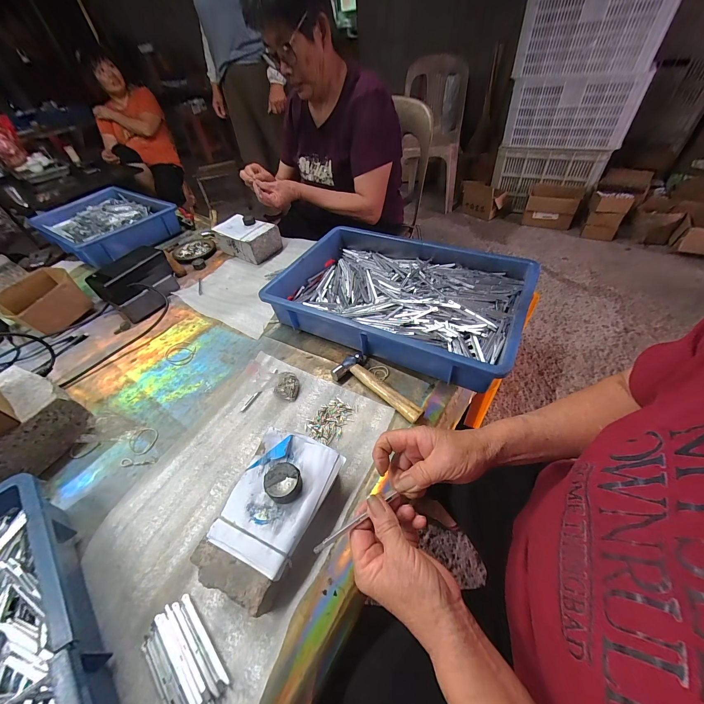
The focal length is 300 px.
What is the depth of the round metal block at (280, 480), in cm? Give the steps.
Opposite edges: (282, 461), (282, 504)
Physical size ≈ 4.8 cm
Size in pixels = 504 − 461 = 43 px
Depth = focal length × physical size ÷ size in pixels = 300 × 4.8 ÷ 43 = 33.5 cm
